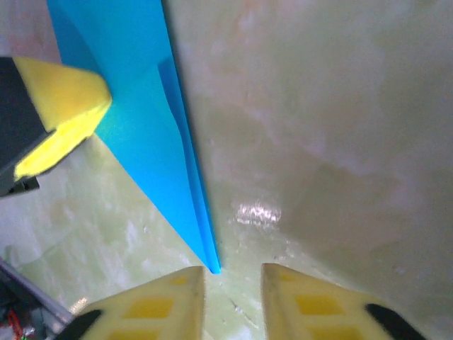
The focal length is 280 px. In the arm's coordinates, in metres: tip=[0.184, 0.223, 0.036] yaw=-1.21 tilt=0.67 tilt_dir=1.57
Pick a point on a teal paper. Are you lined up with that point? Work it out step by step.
Teal paper: pixel (117, 39)
Where the gripper would land if lowered vertically: (270, 247)
Error right in the picture ≈ -0.084 m
Error up in the picture ≈ 0.093 m
Picture right, in the arm's axes = (cos(yaw), sin(yaw)) = (cos(-1.21), sin(-1.21)) = (0.353, -0.936)
Picture up, in the arm's axes = (-sin(yaw), cos(yaw)) = (0.936, 0.353)
Move = error right × picture right + error up × picture up = -0.084 × (0.353, -0.936) + 0.093 × (0.936, 0.353) = (0.057, 0.111) m
Goal = tip + move = (0.184, 0.223) + (0.057, 0.111) = (0.241, 0.334) m
Distance to move = √(0.057² + 0.111²) = 0.125 m
Lined up (within 0.02 m)? 0.125 ≥ 0.02, so no
